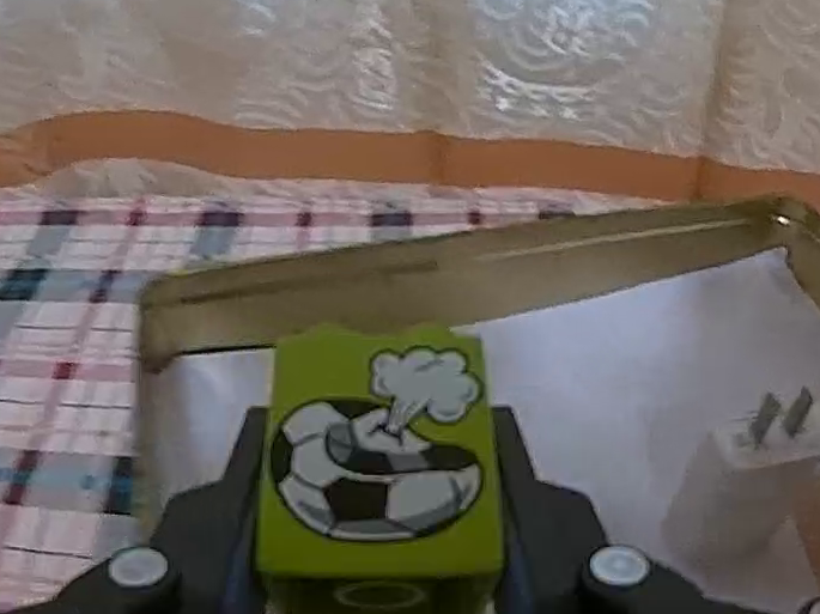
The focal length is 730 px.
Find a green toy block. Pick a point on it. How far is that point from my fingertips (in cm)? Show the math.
Where the fingertips would meet: pixel (376, 437), depth ≈ 13.1 cm
Green toy block: pixel (382, 515), depth ≈ 8.8 cm
Forward = object depth - fingertip depth = 8.8 - 13.1 = -4.3 cm
Right of the fingertips ≈ 0.1 cm
Down from the fingertips ≈ -0.1 cm
Total distance = √(forward² + right² + down²) = √((-4.3)² + 0.1² + (-0.1)²) = 4.3 cm
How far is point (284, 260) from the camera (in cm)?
25.0
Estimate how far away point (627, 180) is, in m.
0.38
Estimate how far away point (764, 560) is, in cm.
19.4
